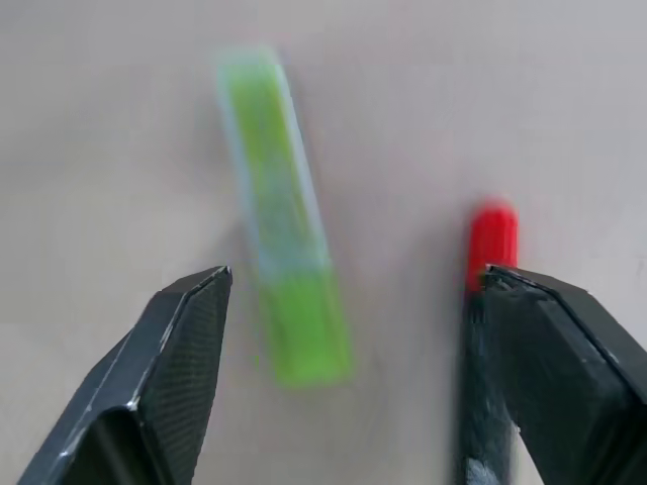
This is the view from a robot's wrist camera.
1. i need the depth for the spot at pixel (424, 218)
14.6 centimeters.
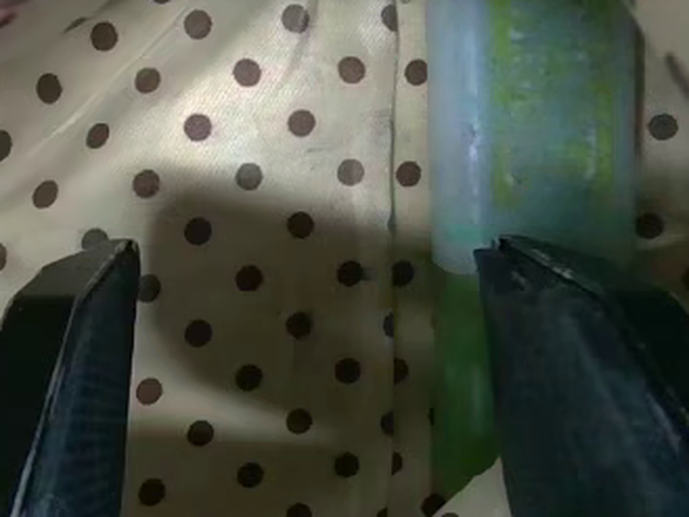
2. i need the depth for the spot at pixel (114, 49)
10.9 centimeters.
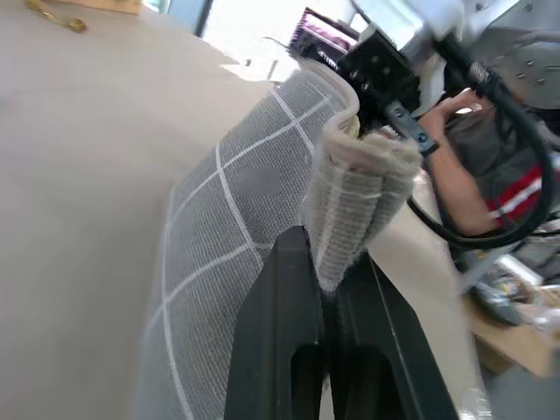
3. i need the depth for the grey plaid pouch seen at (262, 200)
11.9 centimeters.
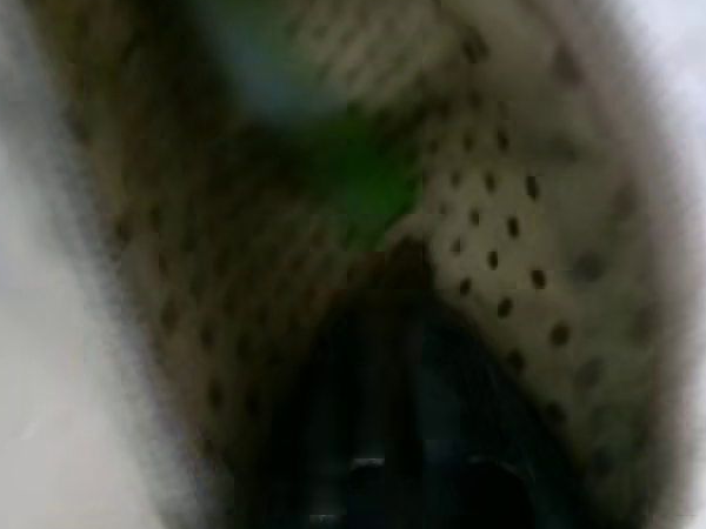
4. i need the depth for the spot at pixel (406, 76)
11.5 centimeters.
